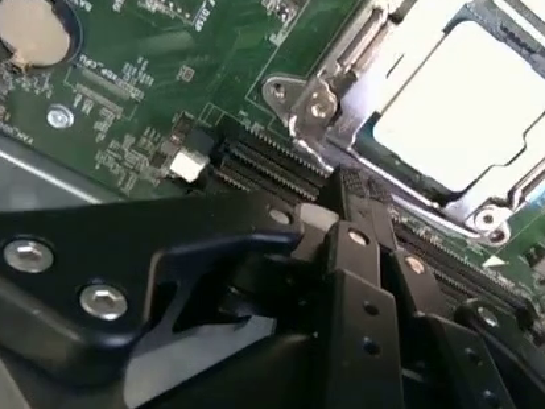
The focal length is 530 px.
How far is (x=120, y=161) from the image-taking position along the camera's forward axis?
0.589 ft

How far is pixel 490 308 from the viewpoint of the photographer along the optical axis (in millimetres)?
116

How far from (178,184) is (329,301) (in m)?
0.087

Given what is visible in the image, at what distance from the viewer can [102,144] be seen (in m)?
0.177

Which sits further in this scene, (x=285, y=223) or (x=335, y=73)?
(x=335, y=73)

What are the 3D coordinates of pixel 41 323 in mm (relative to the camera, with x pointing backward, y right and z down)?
(-67, -29, 15)

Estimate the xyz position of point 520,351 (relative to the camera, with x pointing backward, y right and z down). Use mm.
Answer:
(-103, 52, 31)

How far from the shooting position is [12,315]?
0.068 meters

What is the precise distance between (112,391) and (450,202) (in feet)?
0.428

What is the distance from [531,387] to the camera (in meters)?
0.095

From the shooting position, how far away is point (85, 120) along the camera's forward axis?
0.566ft

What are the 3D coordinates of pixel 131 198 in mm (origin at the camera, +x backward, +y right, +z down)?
(-188, -49, -2)

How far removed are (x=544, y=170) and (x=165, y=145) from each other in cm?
12.3

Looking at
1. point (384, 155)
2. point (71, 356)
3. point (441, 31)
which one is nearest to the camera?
point (71, 356)

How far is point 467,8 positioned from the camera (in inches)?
5.50

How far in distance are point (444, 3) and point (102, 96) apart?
0.341 ft

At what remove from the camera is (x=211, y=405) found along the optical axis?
0.067 metres

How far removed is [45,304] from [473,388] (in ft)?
0.210

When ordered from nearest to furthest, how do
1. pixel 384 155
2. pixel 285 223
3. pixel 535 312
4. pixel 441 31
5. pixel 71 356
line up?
pixel 71 356 < pixel 285 223 < pixel 441 31 < pixel 384 155 < pixel 535 312

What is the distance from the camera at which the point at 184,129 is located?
171 mm

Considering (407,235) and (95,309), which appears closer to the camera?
(95,309)

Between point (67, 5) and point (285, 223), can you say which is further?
point (67, 5)

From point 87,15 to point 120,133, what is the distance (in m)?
0.037
